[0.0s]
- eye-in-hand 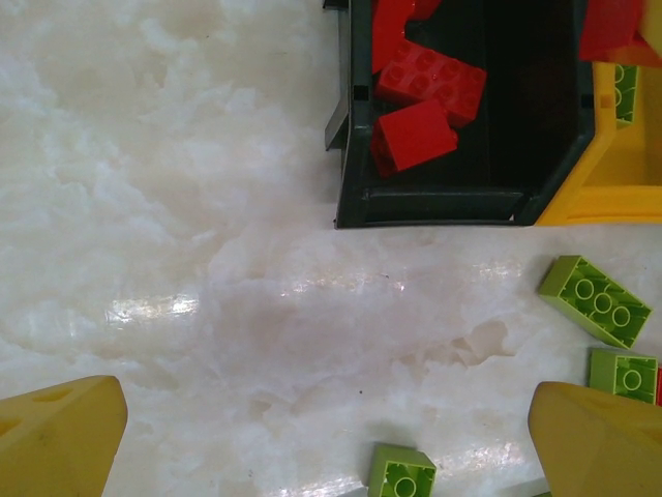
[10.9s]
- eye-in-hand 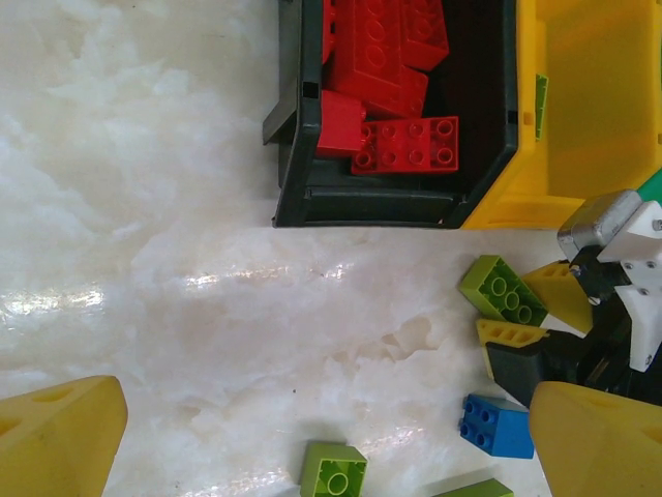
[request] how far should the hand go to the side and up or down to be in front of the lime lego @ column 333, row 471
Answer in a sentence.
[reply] Before approaching the lime lego @ column 333, row 471, the arm must first move 0.2 inches right and 5.9 inches down.
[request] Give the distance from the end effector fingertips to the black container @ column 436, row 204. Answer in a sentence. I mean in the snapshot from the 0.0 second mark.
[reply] Distance from the claw tips to the black container @ column 436, row 204 is estimated at 6.1 inches.
